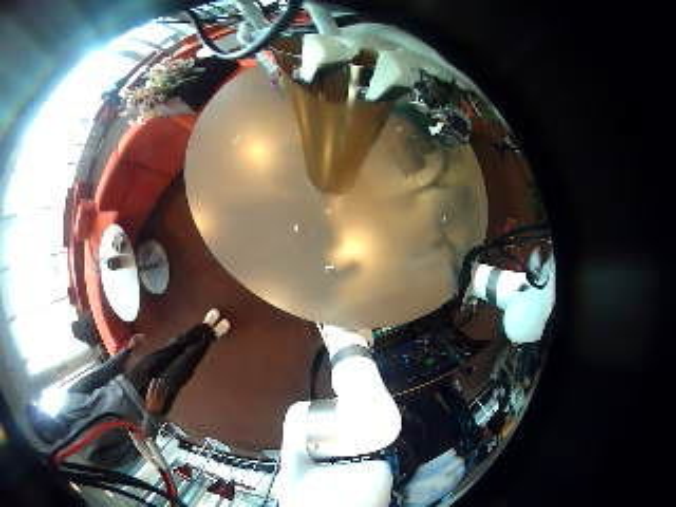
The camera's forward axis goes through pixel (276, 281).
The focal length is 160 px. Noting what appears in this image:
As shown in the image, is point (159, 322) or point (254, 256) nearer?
point (254, 256)

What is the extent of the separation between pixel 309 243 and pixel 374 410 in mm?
314

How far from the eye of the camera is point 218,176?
339 mm

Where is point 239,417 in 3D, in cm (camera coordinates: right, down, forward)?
(-46.4, 182.8, 168.0)

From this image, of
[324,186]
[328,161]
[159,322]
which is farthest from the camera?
[159,322]

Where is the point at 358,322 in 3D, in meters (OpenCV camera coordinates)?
(0.193, 0.094, 0.332)

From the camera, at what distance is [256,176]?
0.318 metres

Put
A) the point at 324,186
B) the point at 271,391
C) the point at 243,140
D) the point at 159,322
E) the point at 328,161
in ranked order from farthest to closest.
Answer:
1. the point at 159,322
2. the point at 271,391
3. the point at 243,140
4. the point at 324,186
5. the point at 328,161

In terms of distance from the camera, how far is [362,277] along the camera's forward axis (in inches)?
12.22

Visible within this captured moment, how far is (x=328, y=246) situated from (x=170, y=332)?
204.8 centimetres

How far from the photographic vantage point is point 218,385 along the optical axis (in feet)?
5.306

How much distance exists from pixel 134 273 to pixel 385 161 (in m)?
1.542

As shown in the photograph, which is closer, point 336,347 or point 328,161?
point 328,161

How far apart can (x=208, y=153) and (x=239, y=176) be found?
0.139 meters

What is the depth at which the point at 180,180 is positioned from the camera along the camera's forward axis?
125.1 cm

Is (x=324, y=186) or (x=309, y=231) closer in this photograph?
(x=324, y=186)

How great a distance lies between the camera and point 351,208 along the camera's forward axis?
0.286 meters

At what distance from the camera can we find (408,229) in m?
0.262

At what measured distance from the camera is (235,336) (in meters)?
1.411

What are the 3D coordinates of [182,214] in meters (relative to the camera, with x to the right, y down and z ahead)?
(-0.876, -0.644, 1.313)

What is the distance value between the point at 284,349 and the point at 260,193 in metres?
1.275

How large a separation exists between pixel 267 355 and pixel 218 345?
0.511 meters

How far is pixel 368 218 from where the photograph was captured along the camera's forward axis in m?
0.282
